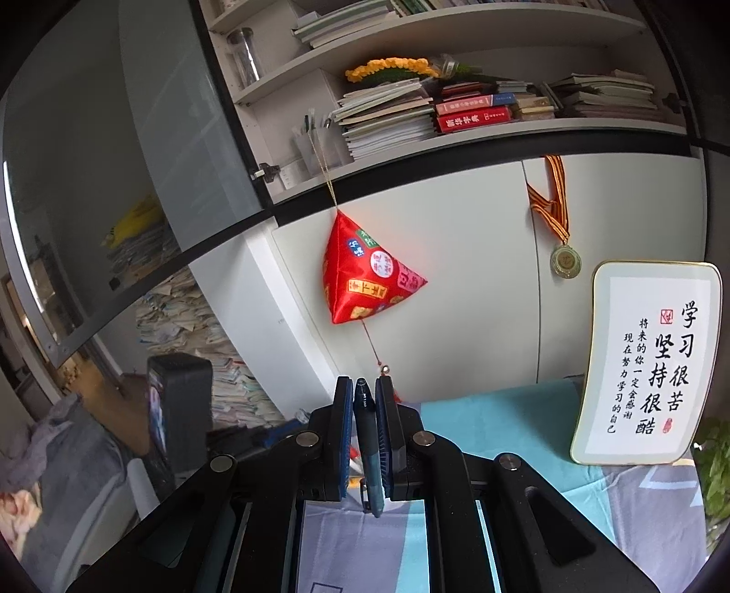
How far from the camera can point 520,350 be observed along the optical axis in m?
0.570

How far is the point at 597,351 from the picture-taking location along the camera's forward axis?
21.8cm

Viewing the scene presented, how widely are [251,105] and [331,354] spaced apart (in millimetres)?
671

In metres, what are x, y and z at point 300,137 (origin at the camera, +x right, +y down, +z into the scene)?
(-0.127, -0.353, 0.484)

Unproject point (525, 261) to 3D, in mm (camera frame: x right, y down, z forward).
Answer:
(308, -96, 464)

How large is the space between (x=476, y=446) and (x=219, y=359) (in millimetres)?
959

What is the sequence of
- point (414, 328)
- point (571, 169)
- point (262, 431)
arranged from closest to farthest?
1. point (262, 431)
2. point (571, 169)
3. point (414, 328)

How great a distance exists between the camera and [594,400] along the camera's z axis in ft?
0.727

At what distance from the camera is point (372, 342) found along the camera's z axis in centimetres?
66.9

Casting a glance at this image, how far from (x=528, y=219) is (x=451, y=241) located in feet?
0.503

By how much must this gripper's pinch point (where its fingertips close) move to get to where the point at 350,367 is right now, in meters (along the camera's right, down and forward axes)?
(-0.033, 0.112, 0.612)

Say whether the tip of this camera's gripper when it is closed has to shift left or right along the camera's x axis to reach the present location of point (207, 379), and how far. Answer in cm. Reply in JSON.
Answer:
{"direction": "left", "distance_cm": 8.3}

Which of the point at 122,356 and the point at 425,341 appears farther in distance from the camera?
the point at 122,356

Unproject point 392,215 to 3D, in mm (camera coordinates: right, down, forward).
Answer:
(55, -175, 492)

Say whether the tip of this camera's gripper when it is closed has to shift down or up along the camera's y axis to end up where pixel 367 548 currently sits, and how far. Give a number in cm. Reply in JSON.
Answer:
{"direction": "down", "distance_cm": 24.8}

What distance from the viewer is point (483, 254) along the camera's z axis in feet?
1.587

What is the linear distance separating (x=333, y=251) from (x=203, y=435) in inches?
15.33

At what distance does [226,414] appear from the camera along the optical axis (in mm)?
1229

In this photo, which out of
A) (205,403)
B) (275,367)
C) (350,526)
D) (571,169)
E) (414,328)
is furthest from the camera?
(275,367)

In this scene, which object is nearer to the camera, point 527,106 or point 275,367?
point 527,106

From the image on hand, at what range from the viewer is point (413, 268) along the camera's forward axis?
1.765 ft

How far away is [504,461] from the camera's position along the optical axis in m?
0.062

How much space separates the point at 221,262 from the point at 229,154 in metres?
0.245

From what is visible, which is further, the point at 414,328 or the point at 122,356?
the point at 122,356

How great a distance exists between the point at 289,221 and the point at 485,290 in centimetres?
43.1

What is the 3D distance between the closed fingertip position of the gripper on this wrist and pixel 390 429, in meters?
0.048

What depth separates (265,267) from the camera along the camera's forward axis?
22.69 inches
